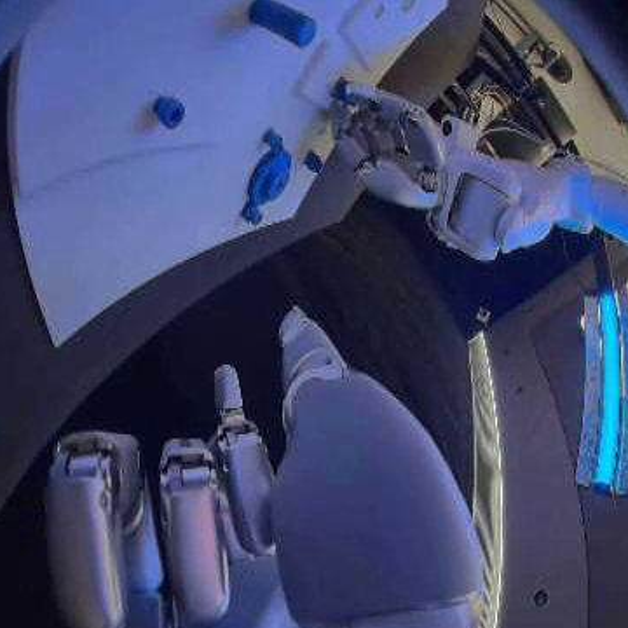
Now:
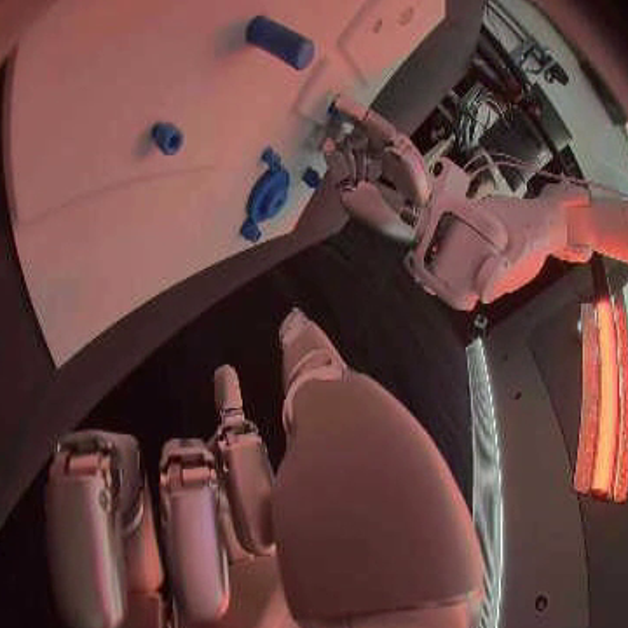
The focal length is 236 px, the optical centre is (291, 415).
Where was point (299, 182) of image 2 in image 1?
[301, 165]
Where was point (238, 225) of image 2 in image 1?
[239, 208]
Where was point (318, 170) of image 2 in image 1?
[320, 154]
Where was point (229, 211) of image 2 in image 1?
[230, 192]
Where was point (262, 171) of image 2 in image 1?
[264, 153]
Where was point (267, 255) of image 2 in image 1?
[269, 240]
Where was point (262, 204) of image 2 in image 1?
[263, 187]
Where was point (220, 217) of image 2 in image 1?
[222, 197]
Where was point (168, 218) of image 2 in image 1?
[169, 196]
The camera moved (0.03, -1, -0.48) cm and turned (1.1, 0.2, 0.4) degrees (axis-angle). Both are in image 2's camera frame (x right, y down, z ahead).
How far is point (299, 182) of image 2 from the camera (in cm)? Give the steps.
Match in image 1: (301, 165)
Lens distortion: small
Corrected for the turn = (301, 165) rotated by (-1.1, -0.2, -0.4) degrees = (298, 174)
Shift in y = 174 - 182 = -8 px, too small to triangulate
Depth by eye: about 26.6 cm
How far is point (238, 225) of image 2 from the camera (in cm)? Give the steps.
Match in image 1: (239, 208)
Lens distortion: too large to triangulate
Depth by eye: about 23.9 cm
